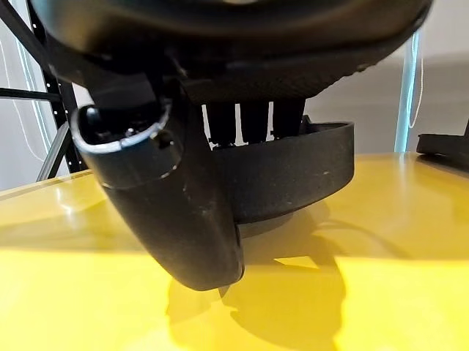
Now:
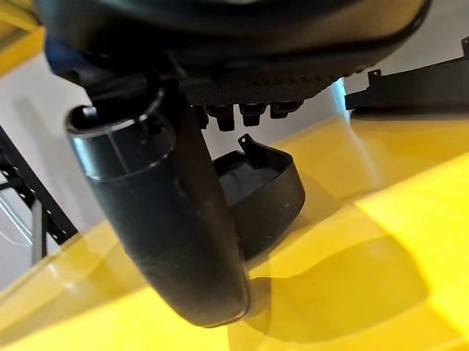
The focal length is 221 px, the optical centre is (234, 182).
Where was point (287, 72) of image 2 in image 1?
on the gripper
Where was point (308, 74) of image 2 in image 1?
on the gripper
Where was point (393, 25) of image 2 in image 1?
on the gripper
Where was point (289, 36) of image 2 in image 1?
on the gripper
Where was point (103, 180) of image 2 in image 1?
on the gripper
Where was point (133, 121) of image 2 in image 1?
on the gripper
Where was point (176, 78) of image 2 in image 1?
on the gripper
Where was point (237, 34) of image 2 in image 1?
on the gripper
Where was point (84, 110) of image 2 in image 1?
on the gripper
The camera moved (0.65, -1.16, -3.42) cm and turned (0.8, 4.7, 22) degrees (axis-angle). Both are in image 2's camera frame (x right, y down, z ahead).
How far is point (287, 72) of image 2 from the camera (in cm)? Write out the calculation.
Same point in image 1: it moves with the camera, so can't triangulate
Depth ≈ 5.4 cm
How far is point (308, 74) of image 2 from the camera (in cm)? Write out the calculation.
Same point in image 1: it moves with the camera, so can't triangulate
Depth ≈ 5.7 cm
